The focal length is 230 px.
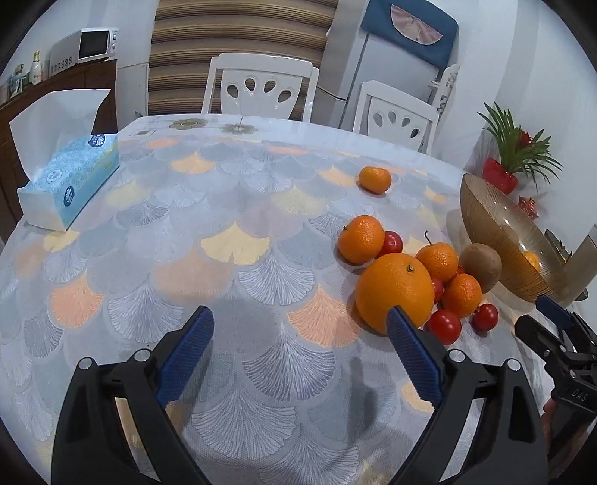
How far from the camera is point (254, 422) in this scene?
9.7 centimetres

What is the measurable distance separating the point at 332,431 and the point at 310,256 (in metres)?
0.135

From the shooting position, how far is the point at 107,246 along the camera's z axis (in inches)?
5.77

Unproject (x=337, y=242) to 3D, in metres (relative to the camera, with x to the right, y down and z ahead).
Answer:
(0.036, -0.003, 0.213)

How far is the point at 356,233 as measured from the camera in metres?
0.179

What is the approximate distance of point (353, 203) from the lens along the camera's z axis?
0.876 ft

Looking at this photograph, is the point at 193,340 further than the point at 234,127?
No

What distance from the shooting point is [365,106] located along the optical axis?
0.693 meters

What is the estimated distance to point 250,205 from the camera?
224 millimetres

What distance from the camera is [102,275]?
0.421ft

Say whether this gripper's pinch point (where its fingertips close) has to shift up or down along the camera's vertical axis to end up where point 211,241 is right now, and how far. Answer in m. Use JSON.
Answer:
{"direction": "up", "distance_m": 0.039}

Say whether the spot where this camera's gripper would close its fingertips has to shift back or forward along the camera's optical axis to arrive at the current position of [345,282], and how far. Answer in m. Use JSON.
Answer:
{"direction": "forward", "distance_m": 0.051}

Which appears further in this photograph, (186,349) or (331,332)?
(331,332)

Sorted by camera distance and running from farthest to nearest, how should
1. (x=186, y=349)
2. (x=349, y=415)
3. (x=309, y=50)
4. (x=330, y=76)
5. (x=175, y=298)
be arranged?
(x=309, y=50) > (x=330, y=76) > (x=175, y=298) > (x=349, y=415) > (x=186, y=349)

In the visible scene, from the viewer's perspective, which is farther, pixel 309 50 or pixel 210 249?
pixel 309 50

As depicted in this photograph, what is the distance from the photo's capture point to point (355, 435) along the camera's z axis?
98 millimetres

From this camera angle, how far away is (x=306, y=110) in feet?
2.226

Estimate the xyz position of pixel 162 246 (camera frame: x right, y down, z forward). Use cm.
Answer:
(-11.1, 0.0, 16.4)

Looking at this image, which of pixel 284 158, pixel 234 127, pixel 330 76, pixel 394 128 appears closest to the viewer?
pixel 284 158

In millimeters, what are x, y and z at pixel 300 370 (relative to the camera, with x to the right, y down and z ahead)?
(1, 75, 125)

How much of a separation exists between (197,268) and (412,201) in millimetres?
304

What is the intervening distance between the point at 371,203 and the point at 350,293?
0.491 ft

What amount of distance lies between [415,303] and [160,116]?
629mm

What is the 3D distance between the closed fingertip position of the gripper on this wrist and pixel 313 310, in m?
0.031

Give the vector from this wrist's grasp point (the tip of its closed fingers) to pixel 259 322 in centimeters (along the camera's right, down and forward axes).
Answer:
(-2.5, 1.4, 1.2)

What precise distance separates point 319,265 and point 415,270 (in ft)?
0.261

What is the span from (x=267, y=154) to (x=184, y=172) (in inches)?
4.57
